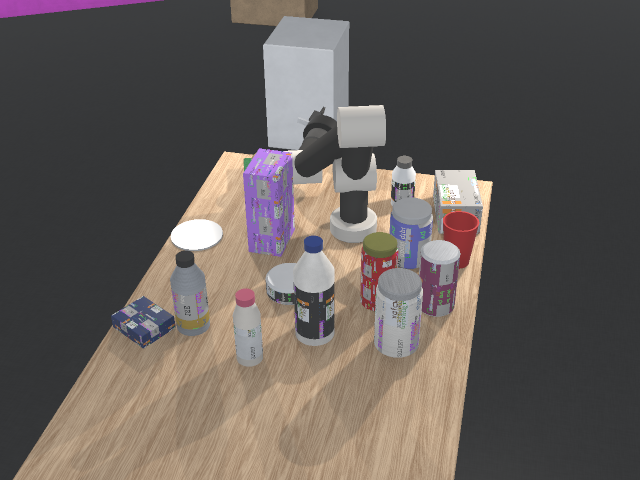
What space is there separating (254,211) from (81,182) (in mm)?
1792

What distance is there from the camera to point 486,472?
2.07m

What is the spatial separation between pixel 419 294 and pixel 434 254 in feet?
0.35

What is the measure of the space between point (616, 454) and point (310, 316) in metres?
1.14

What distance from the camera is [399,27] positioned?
435.1 centimetres

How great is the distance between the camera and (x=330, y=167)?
1.86 m

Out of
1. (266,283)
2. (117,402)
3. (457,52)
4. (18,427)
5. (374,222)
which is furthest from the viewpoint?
(457,52)

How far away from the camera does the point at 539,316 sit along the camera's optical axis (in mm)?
2528

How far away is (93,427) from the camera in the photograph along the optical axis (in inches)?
49.80

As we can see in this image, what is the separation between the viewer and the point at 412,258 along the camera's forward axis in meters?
1.55

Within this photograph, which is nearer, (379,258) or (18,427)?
(379,258)

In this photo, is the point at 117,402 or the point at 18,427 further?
the point at 18,427

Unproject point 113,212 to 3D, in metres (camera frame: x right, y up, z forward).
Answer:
(-0.734, 0.098, 2.999)

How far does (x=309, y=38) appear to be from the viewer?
10.319ft

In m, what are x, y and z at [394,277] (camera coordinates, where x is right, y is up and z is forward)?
(0.117, -0.059, 1.330)

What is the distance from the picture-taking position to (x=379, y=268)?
1.41 metres

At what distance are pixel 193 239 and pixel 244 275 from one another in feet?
0.50

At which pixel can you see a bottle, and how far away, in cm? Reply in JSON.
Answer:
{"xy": [247, 329], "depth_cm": 131.9}

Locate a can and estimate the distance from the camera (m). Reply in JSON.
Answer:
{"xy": [439, 277], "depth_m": 1.404}
